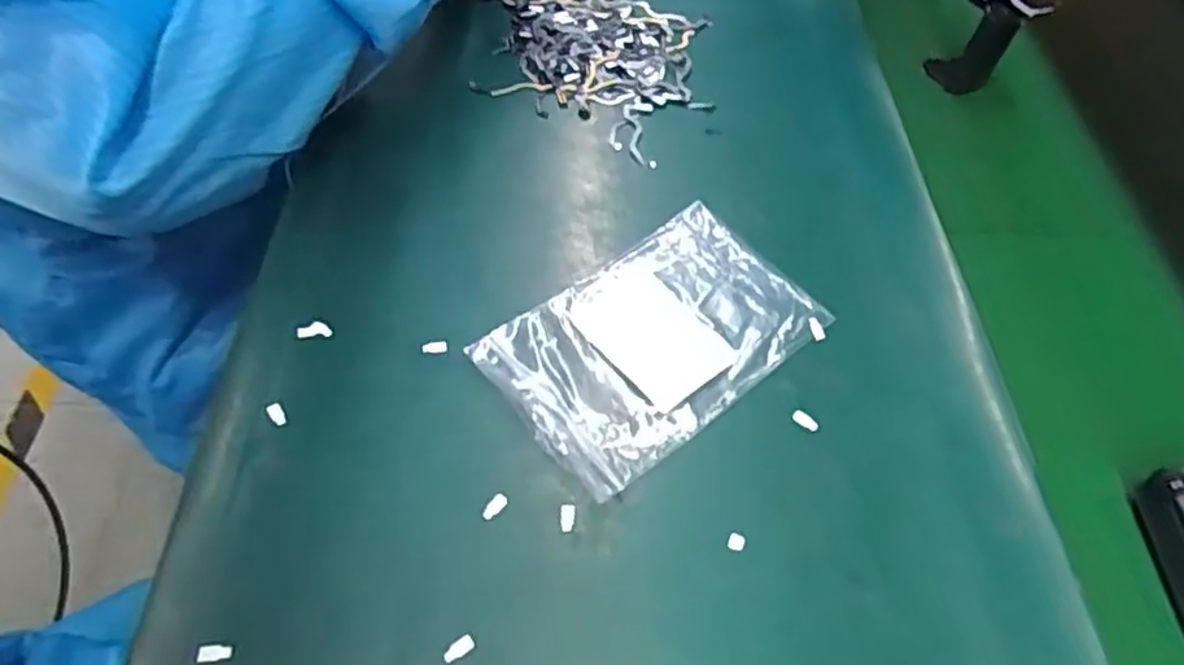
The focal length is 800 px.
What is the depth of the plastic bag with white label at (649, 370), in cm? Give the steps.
Opposite edges: (533, 438), (767, 261)
Physical span ≈ 14.2 cm
Span in the image = √((767 - 533)² + (438 - 261)²) = 293 px
Depth = focal length × physical span / span in the image = 800 × 14.2 / 293 = 38.8 cm
